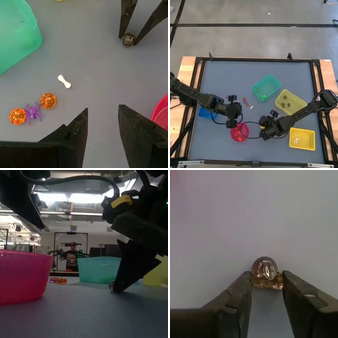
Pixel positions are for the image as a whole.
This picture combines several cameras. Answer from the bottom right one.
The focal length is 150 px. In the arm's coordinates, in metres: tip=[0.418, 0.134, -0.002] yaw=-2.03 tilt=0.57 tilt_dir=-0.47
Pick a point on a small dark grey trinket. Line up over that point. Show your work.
Small dark grey trinket: pixel (265, 274)
Spot straight below the gripper: (268, 279)
Error right in the picture ≈ -0.004 m
Error up in the picture ≈ 0.003 m
Picture right, in the arm's axes = (cos(yaw), sin(yaw)) = (cos(-2.03), sin(-2.03)) = (-0.443, -0.896)
Picture up, in the arm's axes = (-sin(yaw), cos(yaw)) = (0.896, -0.443)
Move = error right · picture right + error up · picture up = -0.004 · (-0.443, -0.896) + 0.003 · (0.896, -0.443) = (0.004, 0.002) m
Target = tip + move = (0.418, 0.134) + (0.004, 0.002) = (0.422, 0.136) m
Length of the move = √(0.004² + 0.002²) = 0.004 m
Lined up before the move (within 0.02 m)? 0.004 < 0.02, so yes
